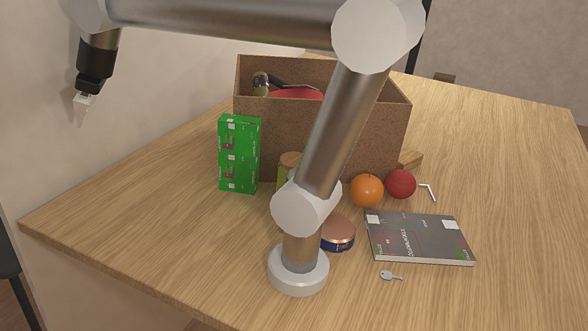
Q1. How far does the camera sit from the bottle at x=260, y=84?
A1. About 0.948 m.

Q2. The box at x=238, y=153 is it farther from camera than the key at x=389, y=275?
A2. Yes.

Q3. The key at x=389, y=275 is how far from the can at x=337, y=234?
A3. About 0.122 m.

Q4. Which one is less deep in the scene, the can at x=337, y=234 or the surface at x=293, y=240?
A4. The surface at x=293, y=240.

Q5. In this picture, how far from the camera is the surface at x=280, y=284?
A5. About 0.665 m.

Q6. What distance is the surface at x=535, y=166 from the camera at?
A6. About 1.137 m.

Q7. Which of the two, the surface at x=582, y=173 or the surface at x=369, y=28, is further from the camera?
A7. The surface at x=582, y=173.

